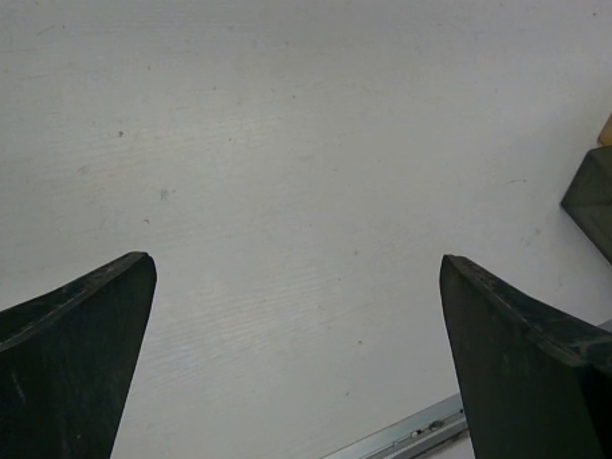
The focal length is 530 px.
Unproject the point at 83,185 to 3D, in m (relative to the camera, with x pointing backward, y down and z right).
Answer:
(-0.311, -0.026, -0.131)

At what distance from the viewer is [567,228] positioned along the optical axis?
48.7 cm

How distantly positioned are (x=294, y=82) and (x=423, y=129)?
115mm

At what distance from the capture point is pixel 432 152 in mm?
422

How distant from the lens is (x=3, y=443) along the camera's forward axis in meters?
0.082

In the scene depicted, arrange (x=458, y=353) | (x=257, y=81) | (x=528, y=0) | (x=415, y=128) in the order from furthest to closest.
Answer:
(x=528, y=0), (x=415, y=128), (x=257, y=81), (x=458, y=353)

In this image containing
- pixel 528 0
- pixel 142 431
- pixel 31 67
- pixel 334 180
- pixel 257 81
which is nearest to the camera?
pixel 31 67

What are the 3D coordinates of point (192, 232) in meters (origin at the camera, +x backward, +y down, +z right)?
(-0.338, 0.002, -0.072)

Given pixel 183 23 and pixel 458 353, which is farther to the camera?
pixel 183 23

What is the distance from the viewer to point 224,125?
348 mm

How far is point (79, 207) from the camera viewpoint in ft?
1.018

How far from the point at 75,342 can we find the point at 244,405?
10.41 inches

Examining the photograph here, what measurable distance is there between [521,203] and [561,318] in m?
0.396

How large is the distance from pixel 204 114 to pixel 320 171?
3.57 inches

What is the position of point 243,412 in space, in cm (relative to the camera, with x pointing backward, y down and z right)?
(-35.2, 12.0, -4.1)

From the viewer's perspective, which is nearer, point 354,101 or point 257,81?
point 257,81

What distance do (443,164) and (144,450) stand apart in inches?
11.78

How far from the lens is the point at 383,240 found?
1.312ft

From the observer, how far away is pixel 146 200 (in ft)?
1.071

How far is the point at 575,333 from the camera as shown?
0.089 m

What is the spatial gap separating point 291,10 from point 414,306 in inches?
9.45

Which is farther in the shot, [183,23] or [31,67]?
[183,23]

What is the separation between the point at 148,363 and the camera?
326 mm
